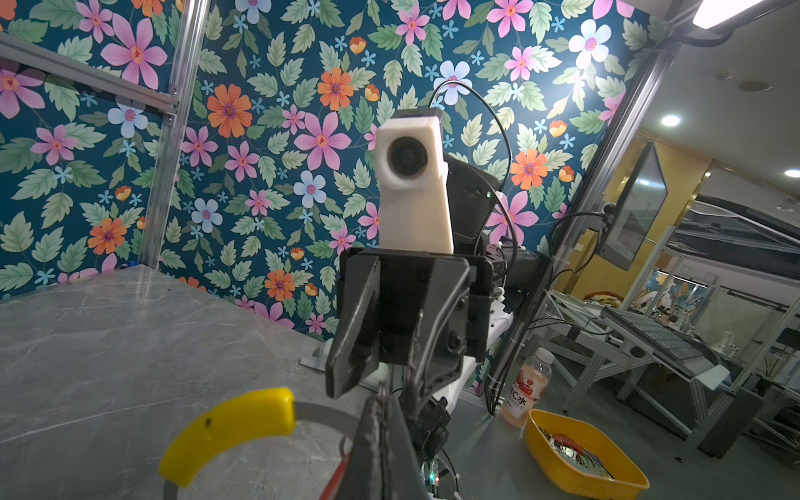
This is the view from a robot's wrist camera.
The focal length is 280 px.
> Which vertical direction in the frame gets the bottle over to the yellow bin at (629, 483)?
Down
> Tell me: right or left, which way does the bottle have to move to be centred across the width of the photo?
Left
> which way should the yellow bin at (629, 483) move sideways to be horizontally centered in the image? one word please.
Left
